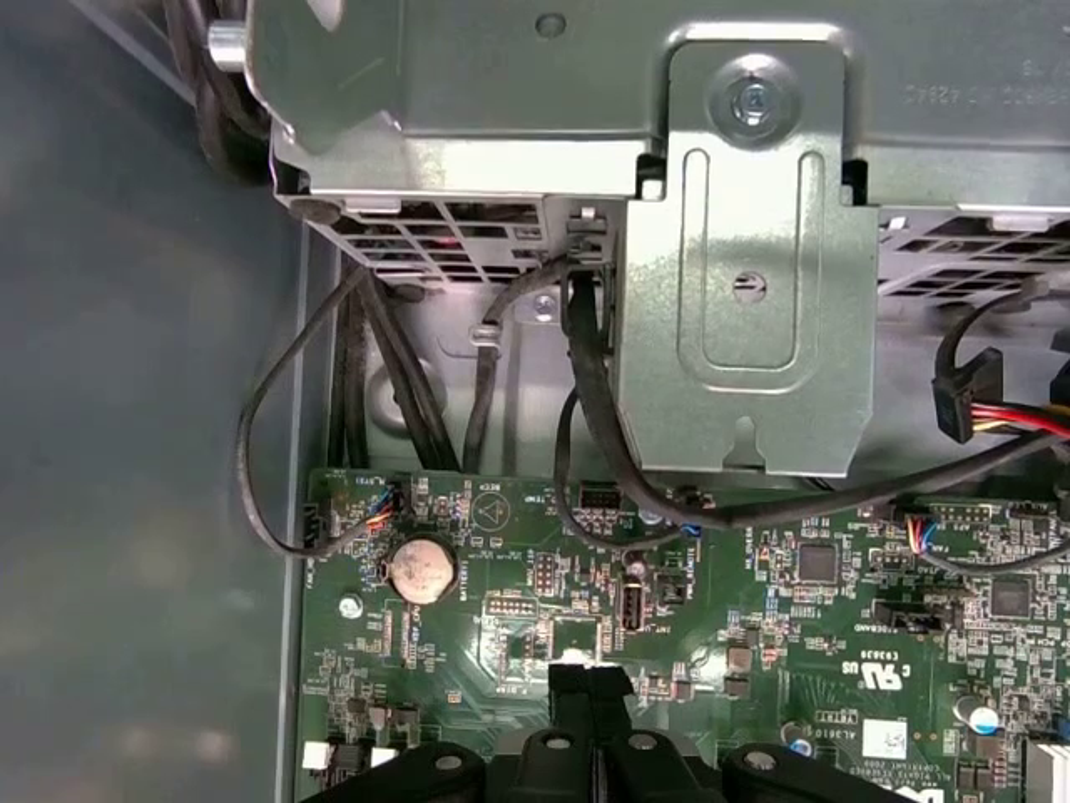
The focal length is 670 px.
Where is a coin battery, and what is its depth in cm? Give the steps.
Pixel: (420, 567)
Edge pixels: (398, 547), (443, 592)
Apparent size = √((443 - 398)² + (592 - 547)²) = 64 px
Real size ≈ 2.0 cm
Distance from the camera = focal length × real size / apparent size = 670 × 2.0 / 64 = 20.9 cm
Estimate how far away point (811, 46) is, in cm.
12.7
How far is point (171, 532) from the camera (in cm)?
14.8
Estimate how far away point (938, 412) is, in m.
0.173
